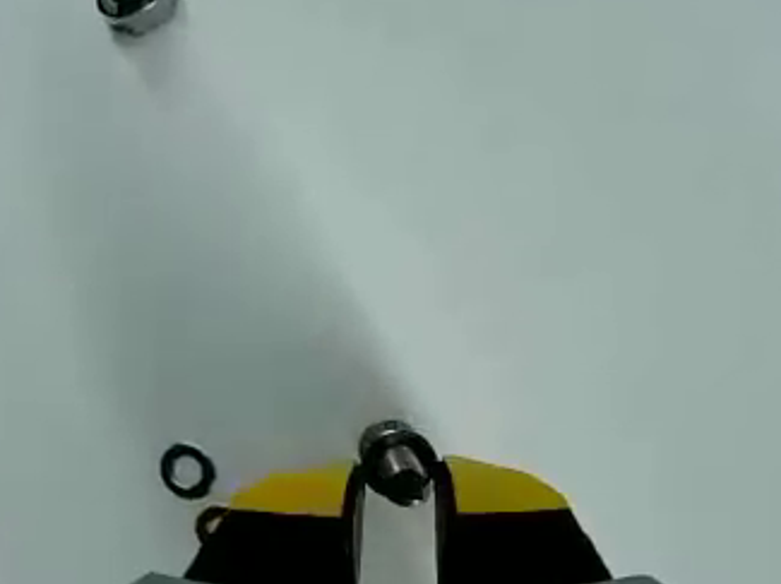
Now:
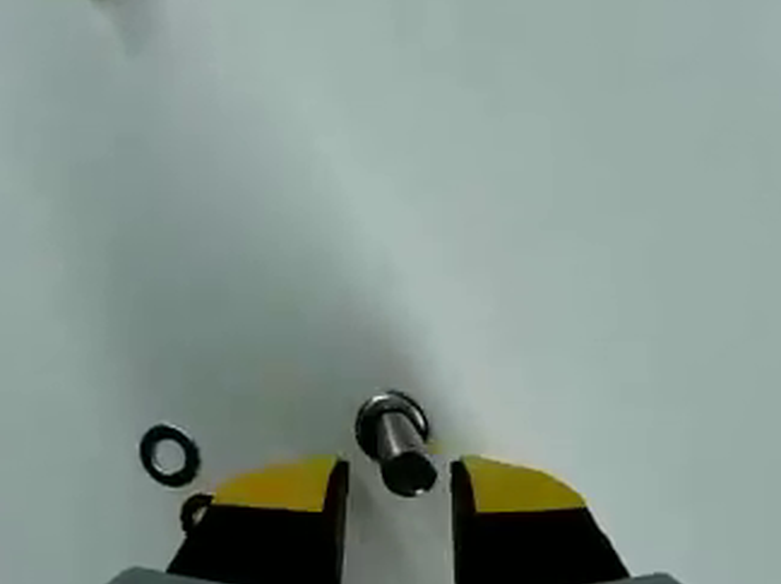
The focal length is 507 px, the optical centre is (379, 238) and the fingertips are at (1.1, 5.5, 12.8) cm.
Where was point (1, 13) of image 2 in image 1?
[24, 47]
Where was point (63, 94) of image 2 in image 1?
[88, 134]
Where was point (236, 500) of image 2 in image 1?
[255, 505]
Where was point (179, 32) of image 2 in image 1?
[198, 82]
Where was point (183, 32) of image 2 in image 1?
[202, 82]
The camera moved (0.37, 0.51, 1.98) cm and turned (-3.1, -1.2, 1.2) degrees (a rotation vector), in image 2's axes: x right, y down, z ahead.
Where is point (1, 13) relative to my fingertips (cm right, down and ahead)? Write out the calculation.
Match in image 1: (24, 47)
Lens distortion: too large to triangulate
Depth by eye ≈ 16.8 cm
Right of the camera ≈ -17.5 cm
Down from the camera ≈ -10.4 cm
Offset = (right, down, depth) - fingertips = (-17.5, -10.4, 16.8) - (1.1, 5.5, 12.8) = (-18.6, -15.9, 4.0) cm
Would closing now pinch that exact spot? no
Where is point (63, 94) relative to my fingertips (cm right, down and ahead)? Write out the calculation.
Match in image 1: (88, 134)
Lens distortion: too large to triangulate
Depth by eye ≈ 15.8 cm
Right of the camera ≈ -11.9 cm
Down from the camera ≈ -5.4 cm
Offset = (right, down, depth) - fingertips = (-11.9, -5.4, 15.8) - (1.1, 5.5, 12.8) = (-13.0, -10.9, 3.0) cm
Would closing now pinch that exact spot? no
